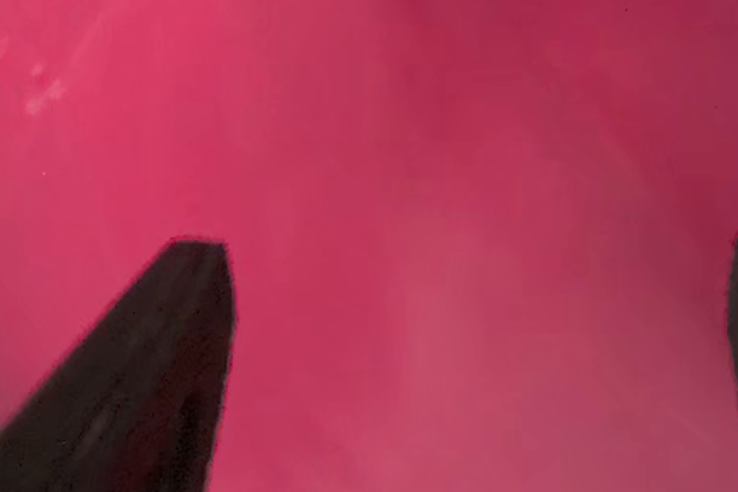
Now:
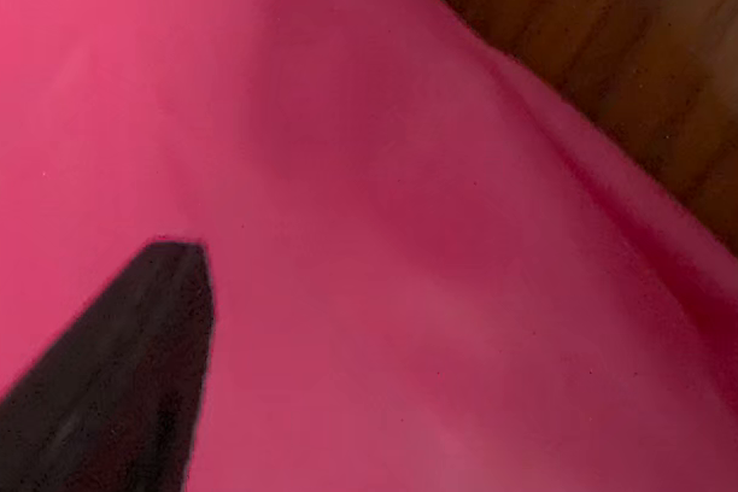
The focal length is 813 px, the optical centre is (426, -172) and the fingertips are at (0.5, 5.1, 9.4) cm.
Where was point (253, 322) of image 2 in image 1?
[441, 93]
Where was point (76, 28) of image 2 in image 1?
out of view
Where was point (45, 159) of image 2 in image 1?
out of view
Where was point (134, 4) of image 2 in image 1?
out of view
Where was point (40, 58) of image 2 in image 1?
out of view
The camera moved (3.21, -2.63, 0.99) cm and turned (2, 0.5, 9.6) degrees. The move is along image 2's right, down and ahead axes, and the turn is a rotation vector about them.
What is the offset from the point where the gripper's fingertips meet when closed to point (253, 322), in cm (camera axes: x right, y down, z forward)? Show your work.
Same point in image 1: (441, 93)
Lens distortion: small
Corrected for the turn = (441, 93) rotated by (-2, -0.5, -9.6) degrees = (481, 119)
Parallax in x = 481 - 253 = 228 px
Pixels from centre = 481 - 426 = 55 px
Depth = (focal length * move right - pixels from centre * move ahead) / parallax = (813 * 3.21 - 55 * 0.99) / 228 = (2609.73 - 54.45) / 228 = 2555.28 / 228 = 11.2 cm
Right of the camera ~ -2.4 cm
Down from the camera ~ 6.4 cm
Offset = (right, down, depth) - fingertips = (-2.4, 6.4, 11.2) - (0.5, 5.1, 9.4) = (-2.9, 1.3, 1.8) cm
Between the fingers? no
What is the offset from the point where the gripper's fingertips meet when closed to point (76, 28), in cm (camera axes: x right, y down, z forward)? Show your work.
Same point in image 1: out of view, so can't triangulate
Depth ~ 13.6 cm
Right of the camera ~ -5.9 cm
Down from the camera ~ 3.1 cm
Offset = (right, down, depth) - fingertips = (-5.9, 3.1, 13.6) - (0.5, 5.1, 9.4) = (-6.4, -2.0, 4.2) cm
Between the fingers? no
